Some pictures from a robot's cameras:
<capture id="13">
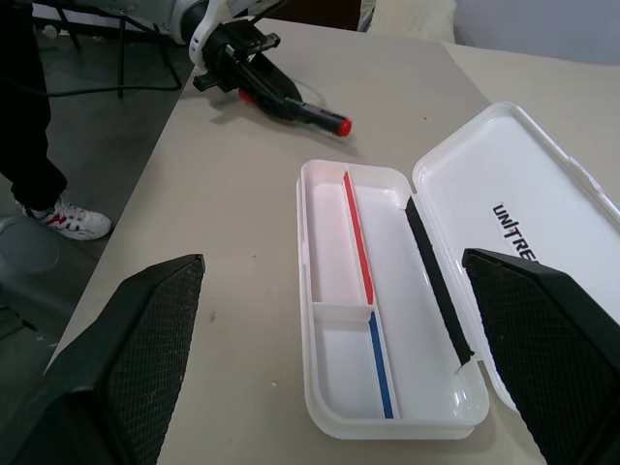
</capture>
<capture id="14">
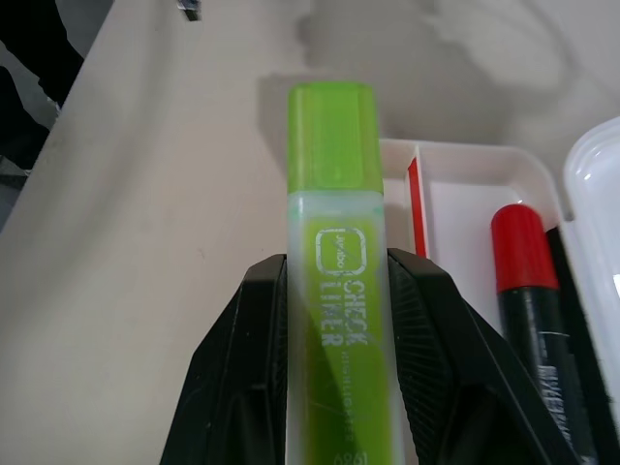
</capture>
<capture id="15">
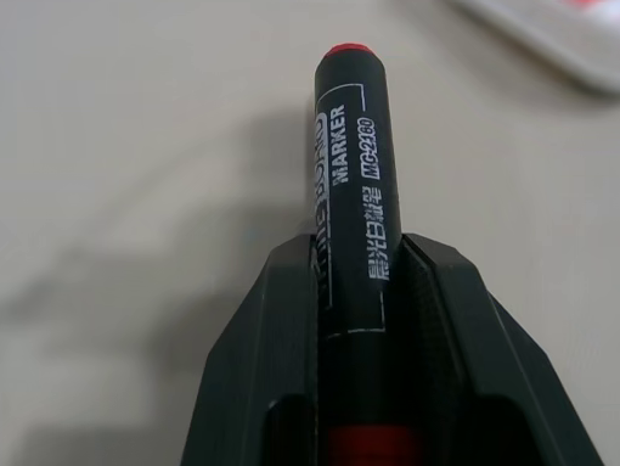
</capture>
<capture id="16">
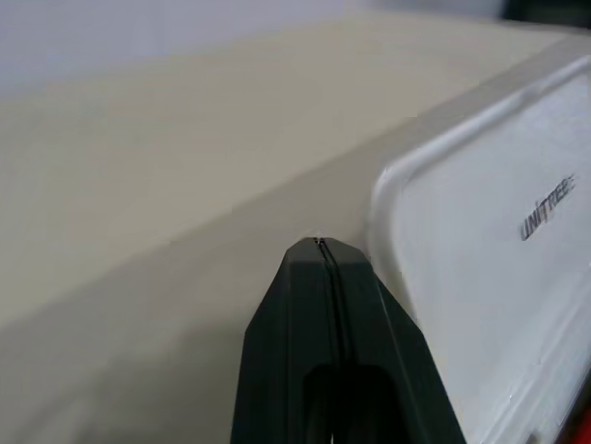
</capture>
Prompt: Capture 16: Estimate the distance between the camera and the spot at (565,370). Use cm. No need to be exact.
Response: Measured from the camera, the spot at (565,370) is 13 cm away.

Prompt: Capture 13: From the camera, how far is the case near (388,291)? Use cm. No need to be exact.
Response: The range from the camera to the case near (388,291) is 25 cm.

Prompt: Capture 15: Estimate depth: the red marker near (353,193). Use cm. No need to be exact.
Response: The camera is separated from the red marker near (353,193) by 10 cm.

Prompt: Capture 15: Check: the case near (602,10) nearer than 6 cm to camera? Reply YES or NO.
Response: NO.

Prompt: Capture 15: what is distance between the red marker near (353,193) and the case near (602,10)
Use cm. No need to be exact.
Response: The vector from the red marker near (353,193) to the case near (602,10) has a length of 11 cm.

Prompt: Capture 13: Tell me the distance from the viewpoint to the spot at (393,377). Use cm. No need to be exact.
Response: The camera is separated from the spot at (393,377) by 20 cm.

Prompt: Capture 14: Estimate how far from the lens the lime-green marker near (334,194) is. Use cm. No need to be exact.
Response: The camera sees the lime-green marker near (334,194) at a depth of 9 cm.

